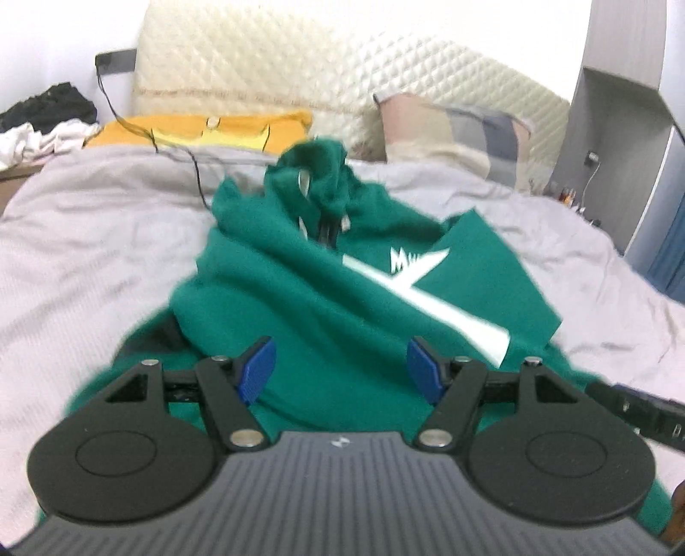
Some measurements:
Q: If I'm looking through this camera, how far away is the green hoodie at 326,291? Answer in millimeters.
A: I'd estimate 294 millimetres.
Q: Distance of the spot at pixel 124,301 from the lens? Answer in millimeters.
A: Roughly 311 millimetres.
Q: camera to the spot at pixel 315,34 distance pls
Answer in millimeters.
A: 860 millimetres from the camera.
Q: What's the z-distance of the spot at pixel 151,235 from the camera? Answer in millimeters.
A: Its depth is about 414 millimetres.
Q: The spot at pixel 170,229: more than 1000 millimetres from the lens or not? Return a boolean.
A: False
